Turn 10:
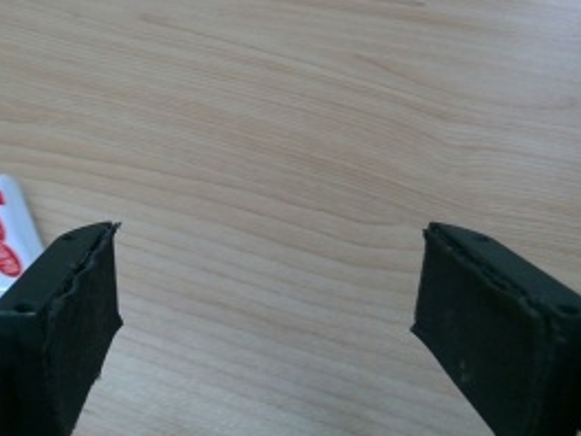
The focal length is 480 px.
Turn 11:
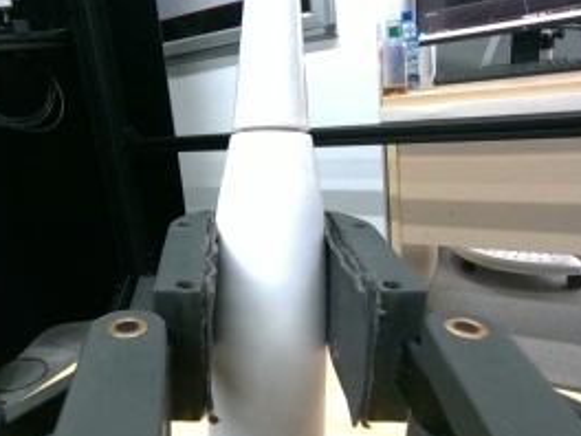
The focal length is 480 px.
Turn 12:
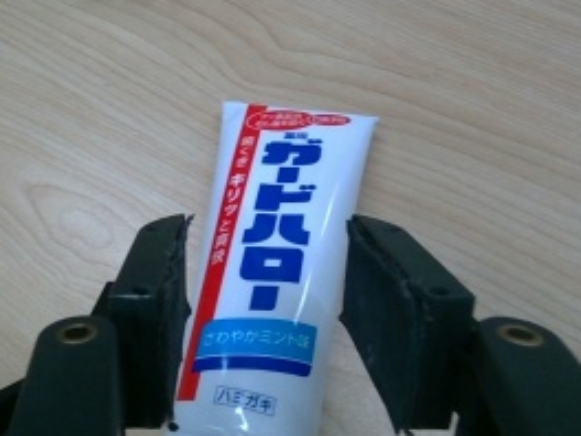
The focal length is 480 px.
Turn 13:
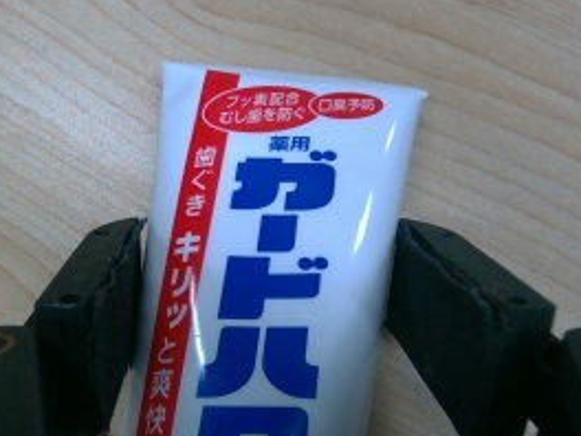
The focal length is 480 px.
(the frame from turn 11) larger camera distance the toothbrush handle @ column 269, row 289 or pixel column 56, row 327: Pixel column 56, row 327
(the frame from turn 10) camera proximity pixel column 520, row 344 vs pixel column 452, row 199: Pixel column 520, row 344
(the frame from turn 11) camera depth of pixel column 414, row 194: 53.8 in
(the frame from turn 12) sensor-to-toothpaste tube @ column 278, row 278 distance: 5.6 in
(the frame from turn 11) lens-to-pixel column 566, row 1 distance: 56.6 in
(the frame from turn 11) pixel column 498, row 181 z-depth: 50.4 in
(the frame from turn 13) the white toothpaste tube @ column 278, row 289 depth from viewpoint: 3.0 in
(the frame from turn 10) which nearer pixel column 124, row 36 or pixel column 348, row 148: Pixel column 348, row 148
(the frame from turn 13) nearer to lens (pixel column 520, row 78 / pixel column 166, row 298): Pixel column 166, row 298
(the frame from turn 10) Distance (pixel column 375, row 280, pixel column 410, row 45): 5.5 in
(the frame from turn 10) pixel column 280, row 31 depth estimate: 9.8 in
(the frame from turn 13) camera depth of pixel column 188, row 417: 3.0 in
